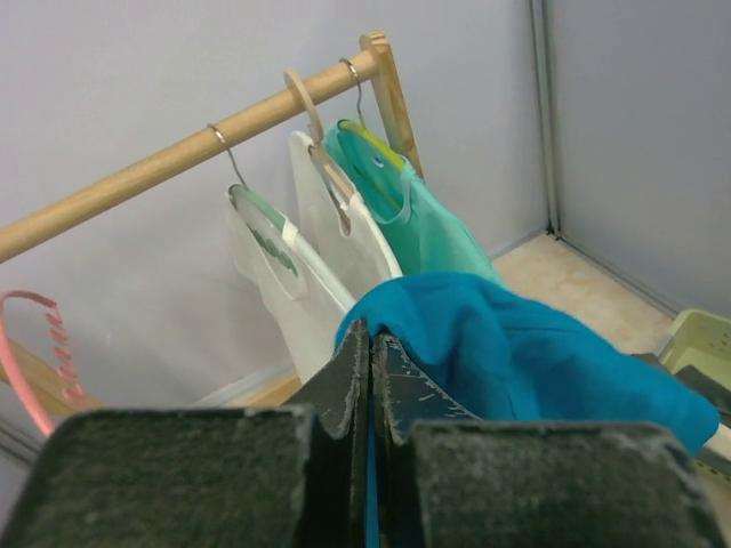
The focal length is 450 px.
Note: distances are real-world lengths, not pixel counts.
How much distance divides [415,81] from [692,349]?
64.1 centimetres

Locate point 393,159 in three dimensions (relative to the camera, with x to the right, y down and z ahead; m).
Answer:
(0.024, -0.123, 0.477)

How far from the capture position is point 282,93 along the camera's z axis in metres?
0.462

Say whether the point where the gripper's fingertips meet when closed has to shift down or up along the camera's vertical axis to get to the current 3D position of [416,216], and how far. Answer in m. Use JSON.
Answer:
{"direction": "up", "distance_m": 0.084}

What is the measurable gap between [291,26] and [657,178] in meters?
0.632

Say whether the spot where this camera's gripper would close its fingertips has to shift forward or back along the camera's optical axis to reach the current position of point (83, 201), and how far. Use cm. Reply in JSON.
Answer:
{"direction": "forward", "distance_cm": 27.5}

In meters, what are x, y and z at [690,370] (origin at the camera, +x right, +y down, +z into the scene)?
(0.491, 0.147, 0.679)

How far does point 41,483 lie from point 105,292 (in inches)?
34.60

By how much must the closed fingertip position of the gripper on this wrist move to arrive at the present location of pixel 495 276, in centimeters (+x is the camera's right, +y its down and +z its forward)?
(11.8, -1.7, 28.0)

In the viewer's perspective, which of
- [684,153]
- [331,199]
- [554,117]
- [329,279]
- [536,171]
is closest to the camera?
[329,279]

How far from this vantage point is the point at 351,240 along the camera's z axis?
0.544 metres

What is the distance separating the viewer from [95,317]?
2.635ft

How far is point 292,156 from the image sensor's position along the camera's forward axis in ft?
2.363

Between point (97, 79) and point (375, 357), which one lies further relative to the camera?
point (97, 79)

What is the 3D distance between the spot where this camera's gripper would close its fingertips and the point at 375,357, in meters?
0.038

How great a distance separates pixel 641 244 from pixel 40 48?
100.0 cm

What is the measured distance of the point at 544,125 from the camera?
2.986 feet

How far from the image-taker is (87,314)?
79.4cm

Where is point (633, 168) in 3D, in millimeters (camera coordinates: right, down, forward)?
(450, -183, 760)

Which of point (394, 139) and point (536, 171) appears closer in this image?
point (394, 139)

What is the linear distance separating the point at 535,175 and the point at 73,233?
0.903 meters

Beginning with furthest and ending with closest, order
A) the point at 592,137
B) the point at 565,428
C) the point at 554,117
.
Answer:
the point at 554,117
the point at 592,137
the point at 565,428

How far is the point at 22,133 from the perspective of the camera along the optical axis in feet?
2.036

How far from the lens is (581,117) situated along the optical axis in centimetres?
82.1

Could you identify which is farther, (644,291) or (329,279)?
(644,291)

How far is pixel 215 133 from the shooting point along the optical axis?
1.460 ft

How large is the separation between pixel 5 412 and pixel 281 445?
1059 mm
